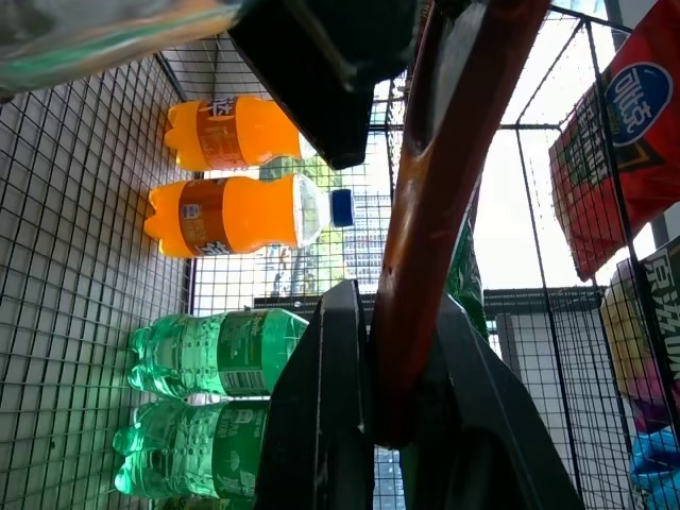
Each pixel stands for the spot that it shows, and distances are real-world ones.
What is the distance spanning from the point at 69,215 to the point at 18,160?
1.70 inches

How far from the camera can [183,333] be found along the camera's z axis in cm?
29.2

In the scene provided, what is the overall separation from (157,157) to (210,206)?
0.269 feet

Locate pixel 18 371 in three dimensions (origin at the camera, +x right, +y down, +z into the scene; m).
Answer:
(-0.150, 0.056, 0.197)

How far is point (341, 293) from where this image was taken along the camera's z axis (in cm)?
8.3

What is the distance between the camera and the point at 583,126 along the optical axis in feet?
1.068

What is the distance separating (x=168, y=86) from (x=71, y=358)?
0.252 meters

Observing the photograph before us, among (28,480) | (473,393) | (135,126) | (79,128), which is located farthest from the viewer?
(135,126)

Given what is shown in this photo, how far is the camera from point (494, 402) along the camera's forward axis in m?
0.060

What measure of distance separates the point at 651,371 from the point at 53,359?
0.350m

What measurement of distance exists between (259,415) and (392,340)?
23.2cm

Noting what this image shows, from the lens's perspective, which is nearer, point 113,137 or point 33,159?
point 33,159

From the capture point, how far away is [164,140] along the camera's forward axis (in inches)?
14.26

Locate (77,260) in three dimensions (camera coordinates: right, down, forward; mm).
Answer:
(-151, 4, 243)

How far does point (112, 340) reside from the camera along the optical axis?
10.85 inches

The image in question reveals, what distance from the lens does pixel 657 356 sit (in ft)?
0.810

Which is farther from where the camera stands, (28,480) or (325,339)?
(28,480)

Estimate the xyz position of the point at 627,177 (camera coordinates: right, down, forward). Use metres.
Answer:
(0.195, -0.050, 0.277)

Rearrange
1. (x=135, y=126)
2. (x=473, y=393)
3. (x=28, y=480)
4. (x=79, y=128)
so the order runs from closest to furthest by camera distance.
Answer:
1. (x=473, y=393)
2. (x=28, y=480)
3. (x=79, y=128)
4. (x=135, y=126)

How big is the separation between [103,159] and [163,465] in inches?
7.90

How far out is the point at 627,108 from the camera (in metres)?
0.277

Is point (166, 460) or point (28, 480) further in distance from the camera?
point (166, 460)

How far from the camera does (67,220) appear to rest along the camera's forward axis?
23.5cm
